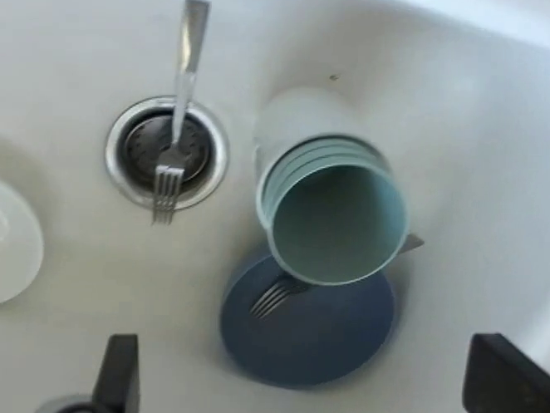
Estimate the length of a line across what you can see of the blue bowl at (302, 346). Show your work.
True size ≈ 16.5 cm
Edge pixels: (222, 305), (384, 342)
Size in the image = √((384 − 222)² + (342 − 305)²) = 166 px
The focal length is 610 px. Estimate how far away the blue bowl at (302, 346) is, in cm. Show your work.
Depth = focal length × true size ÷ size in the image = 610 × 16.5 ÷ 166 = 60.6 cm
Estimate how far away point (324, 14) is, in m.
0.488
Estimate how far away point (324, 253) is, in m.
0.426
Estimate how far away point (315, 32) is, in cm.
49.6
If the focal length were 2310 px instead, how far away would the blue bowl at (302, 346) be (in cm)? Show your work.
Depth = focal length × true size ÷ size in the image = 2310 × 16.5 ÷ 166 = 229.6 cm
